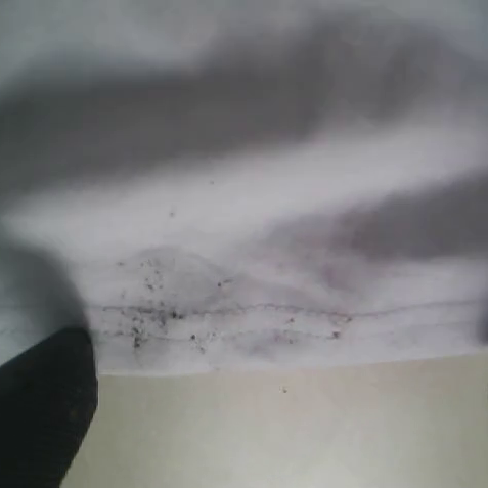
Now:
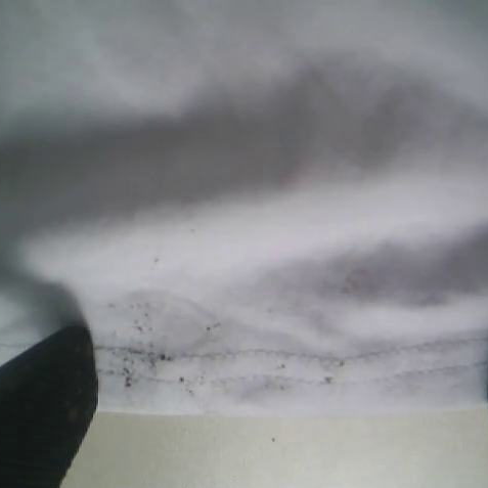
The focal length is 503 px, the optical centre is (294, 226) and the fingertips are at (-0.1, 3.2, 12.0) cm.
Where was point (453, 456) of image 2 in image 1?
[455, 394]
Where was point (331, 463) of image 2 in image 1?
[342, 406]
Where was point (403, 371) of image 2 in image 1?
[409, 326]
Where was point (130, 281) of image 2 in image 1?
[141, 238]
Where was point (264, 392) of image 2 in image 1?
[273, 345]
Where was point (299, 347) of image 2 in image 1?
[308, 301]
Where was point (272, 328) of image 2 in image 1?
[282, 283]
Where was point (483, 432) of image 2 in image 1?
[483, 371]
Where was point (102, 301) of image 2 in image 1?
[110, 260]
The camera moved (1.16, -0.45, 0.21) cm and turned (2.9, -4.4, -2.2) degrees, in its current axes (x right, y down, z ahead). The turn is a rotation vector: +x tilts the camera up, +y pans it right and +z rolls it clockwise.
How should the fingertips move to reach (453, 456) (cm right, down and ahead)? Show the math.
In image 1: (455, 394)
Lens distortion: small
With the camera's turn undone = (455, 394) rotated by (-2.9, 4.4, 2.2) degrees = (495, 435)
Parallax in x = 495 − 453 = 42 px
Pixels from centre = 495 − 294 = 201 px
Depth = (focal length × move right − pixels from centre × move ahead) / parallax = (503 × 1.16 − 201 × 0.21) / 42 = (583.48 − 42.21) / 42 = 541.27 / 42 = 12.9 cm
Right of the camera = (x − centre x) × depth / focal length = (453 − 294) × 12.9 / 503 = 4.1 cm
Down from the camera = (y − centre y) × depth / focal length = (456 − 226) × 12.9 / 503 = 5.9 cm
Offset = (right, down, depth) − fingertips = (4.1, 5.9, 12.9) − (-0.1, 3.2, 12.0) = (4.2, 2.7, 0.9) cm
If I closed now, would that point be between the fingertips? no
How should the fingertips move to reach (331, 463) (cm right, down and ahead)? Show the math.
In image 1: (342, 406)
Lens distortion: small
With the camera's turn undone = (342, 406) rotated by (-2.9, 4.4, 2.2) degrees = (375, 440)
Parallax in x = 375 − 331 = 44 px
Pixels from centre = 375 − 294 = 81 px
Depth = (focal length × move right − pixels from centre × move ahead) / parallax = (503 × 1.16 − 81 × 0.21) / 44 = (583.48 − 17.01) / 44 = 566.47 / 44 = 12.9 cm
Right of the camera = (x − centre x) × depth / focal length = (331 − 294) × 12.9 / 503 = 0.9 cm
Down from the camera = (y − centre y) × depth / focal length = (463 − 226) × 12.9 / 503 = 6.1 cm
Offset = (right, down, depth) − fingertips = (0.9, 6.1, 12.9) − (-0.1, 3.2, 12.0) = (1.0, 2.9, 0.9) cm
If I closed now, would that point be between the fingertips? no
